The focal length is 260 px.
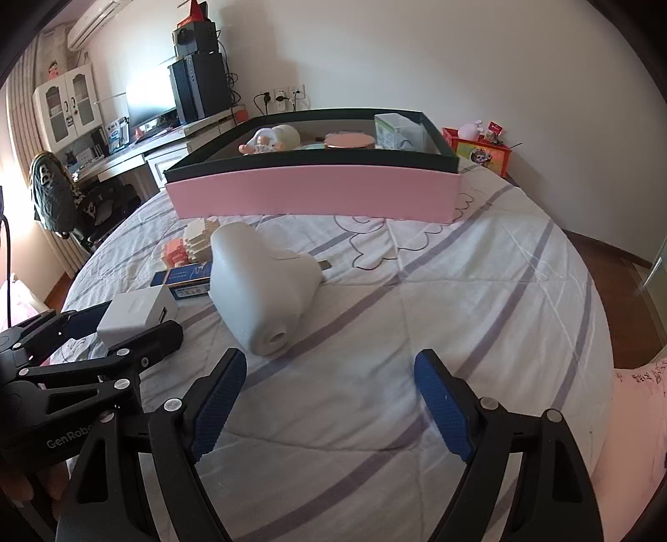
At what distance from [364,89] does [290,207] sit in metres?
1.25

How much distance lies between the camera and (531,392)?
92 millimetres

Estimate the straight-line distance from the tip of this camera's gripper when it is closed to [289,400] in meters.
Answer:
0.03

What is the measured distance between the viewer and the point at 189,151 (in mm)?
880

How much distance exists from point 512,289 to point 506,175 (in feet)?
4.28

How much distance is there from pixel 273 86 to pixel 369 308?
1.47 metres

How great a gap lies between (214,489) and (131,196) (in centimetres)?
195.8

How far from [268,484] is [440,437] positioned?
7.6 centimetres

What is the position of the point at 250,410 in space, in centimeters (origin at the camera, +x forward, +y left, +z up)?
(10.7, 3.7, -5.8)

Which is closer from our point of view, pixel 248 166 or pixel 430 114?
pixel 248 166

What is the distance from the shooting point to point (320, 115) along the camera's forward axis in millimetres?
344

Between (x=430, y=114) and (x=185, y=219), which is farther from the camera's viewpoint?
(x=430, y=114)

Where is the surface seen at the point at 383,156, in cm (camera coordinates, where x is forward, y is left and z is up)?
(17.2, -4.1, 9.6)

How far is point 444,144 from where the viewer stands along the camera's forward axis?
19.3cm

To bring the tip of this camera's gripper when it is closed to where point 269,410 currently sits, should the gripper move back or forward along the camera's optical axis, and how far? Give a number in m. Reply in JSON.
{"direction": "back", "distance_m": 0.022}

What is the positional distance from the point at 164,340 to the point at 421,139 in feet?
0.91

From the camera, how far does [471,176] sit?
0.852 feet

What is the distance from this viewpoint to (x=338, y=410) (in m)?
0.10

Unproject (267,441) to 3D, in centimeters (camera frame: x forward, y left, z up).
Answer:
(9.6, 2.7, -6.9)

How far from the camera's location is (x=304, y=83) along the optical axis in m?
1.04

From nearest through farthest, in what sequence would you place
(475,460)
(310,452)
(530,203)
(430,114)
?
(475,460) < (310,452) < (530,203) < (430,114)

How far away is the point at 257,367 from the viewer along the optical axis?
12.3 cm

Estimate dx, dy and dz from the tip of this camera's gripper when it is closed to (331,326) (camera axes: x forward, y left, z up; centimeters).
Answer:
(0.8, 0.0, 1.4)

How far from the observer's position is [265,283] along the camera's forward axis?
0.353 feet

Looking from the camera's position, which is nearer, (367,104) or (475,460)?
(475,460)

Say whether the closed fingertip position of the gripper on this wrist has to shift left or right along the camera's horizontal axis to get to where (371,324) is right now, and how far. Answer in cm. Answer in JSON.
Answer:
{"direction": "right", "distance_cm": 2.2}

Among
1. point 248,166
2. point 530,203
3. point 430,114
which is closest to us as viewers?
point 248,166
